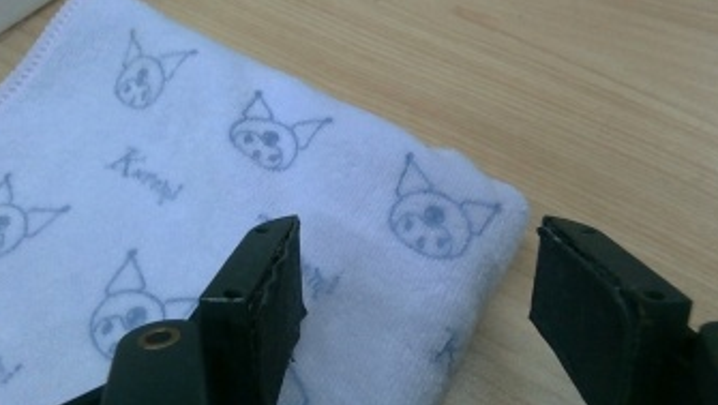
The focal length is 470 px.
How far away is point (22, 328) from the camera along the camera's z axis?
0.115 metres

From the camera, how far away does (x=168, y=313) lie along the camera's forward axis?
0.112 metres

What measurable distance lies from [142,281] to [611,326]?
105 mm

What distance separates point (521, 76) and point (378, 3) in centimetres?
7.6

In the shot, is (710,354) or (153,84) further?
(153,84)

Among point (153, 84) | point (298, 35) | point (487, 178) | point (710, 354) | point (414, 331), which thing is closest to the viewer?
point (710, 354)

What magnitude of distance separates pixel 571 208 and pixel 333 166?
3.18 inches

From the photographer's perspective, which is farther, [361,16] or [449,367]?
[361,16]

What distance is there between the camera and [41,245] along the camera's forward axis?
0.414 feet

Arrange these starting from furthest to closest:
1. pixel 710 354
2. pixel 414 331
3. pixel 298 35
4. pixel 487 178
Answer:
pixel 298 35 → pixel 487 178 → pixel 414 331 → pixel 710 354

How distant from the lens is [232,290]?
6.7 cm

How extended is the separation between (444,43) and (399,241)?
11.7 cm

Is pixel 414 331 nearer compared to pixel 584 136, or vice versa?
pixel 414 331

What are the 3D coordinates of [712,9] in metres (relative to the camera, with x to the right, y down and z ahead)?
(0.156, -0.085, 0.200)

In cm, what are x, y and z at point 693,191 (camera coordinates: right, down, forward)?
(11.2, -0.4, 15.0)

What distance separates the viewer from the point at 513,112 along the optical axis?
0.175m

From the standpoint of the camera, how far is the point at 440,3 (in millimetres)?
213

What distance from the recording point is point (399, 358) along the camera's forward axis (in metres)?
0.100

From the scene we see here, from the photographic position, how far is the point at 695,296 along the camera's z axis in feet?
0.429

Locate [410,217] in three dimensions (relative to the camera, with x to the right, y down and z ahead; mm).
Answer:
(13, 4, 117)

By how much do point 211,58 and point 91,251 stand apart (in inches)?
2.62

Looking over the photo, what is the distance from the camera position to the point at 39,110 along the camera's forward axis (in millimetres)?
151
